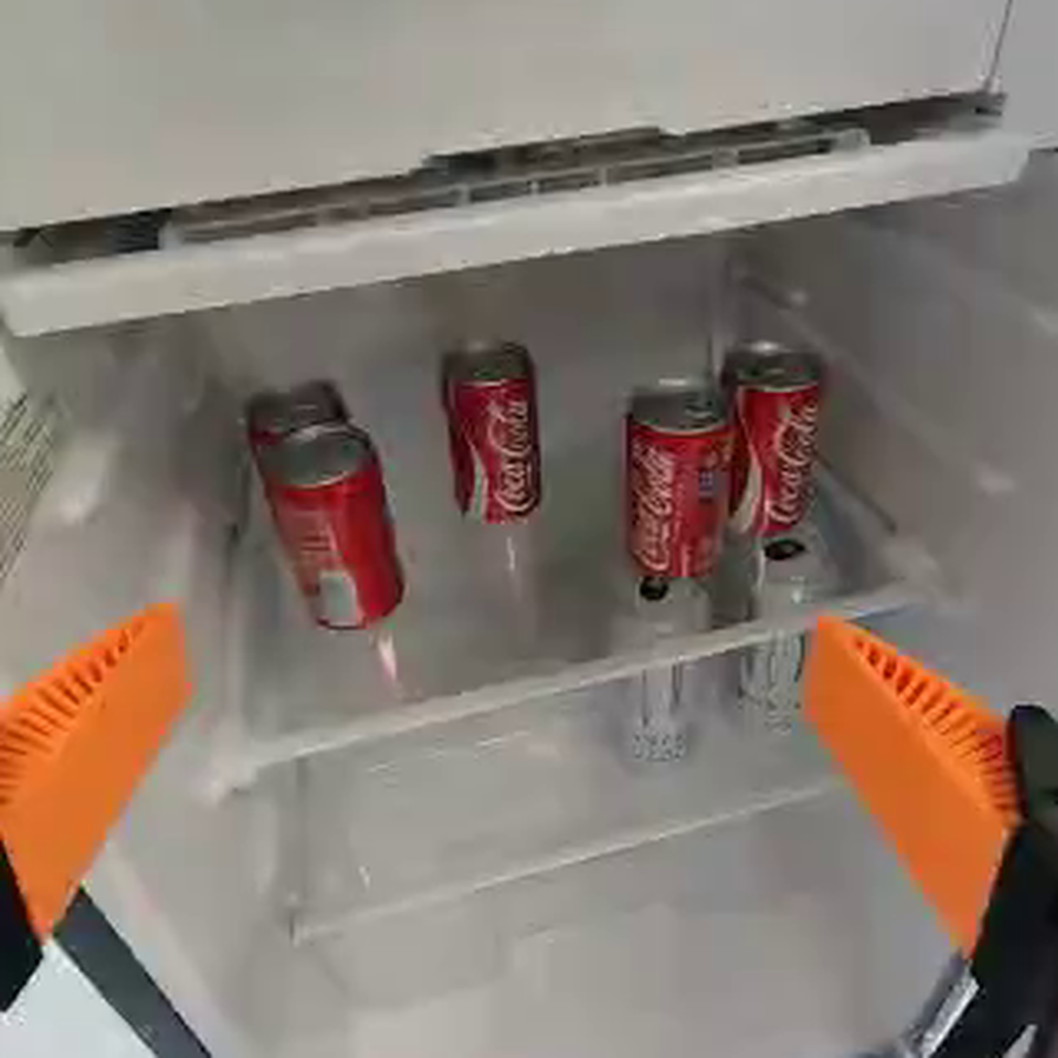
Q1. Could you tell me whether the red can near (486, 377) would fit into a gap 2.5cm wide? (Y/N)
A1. N

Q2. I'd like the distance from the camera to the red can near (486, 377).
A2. It's 0.454m away.

